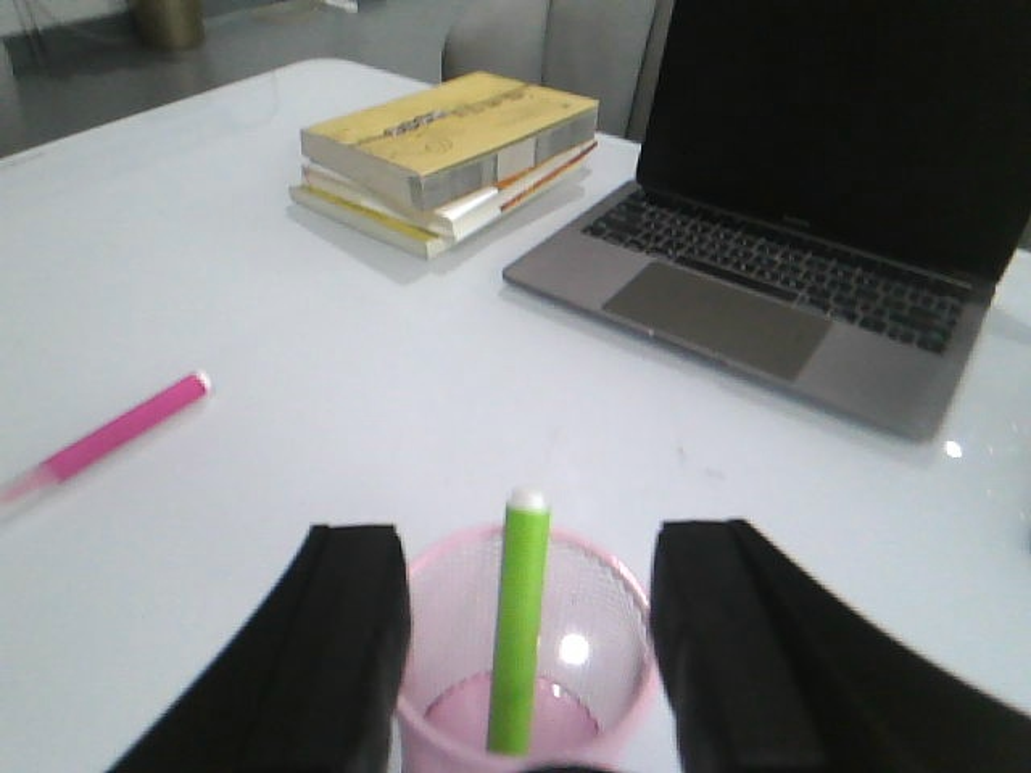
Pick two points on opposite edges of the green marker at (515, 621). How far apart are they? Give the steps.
True span ≈ 1.2 cm
Opposite edges: (499, 620), (539, 624)
Span in the image = √((539 − 499)² + (624 − 620)²) = 40 px
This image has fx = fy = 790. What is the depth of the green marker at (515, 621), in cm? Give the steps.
Depth = focal length × true span ÷ span in the image = 790 × 1.2 ÷ 40 = 23.7 cm
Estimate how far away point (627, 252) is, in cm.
60.0
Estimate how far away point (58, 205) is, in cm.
64.5
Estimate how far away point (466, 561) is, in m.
0.272
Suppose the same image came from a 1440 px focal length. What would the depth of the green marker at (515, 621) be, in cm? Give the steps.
Depth = focal length × true span ÷ span in the image = 1440 × 1.2 ÷ 40 = 43.2 cm
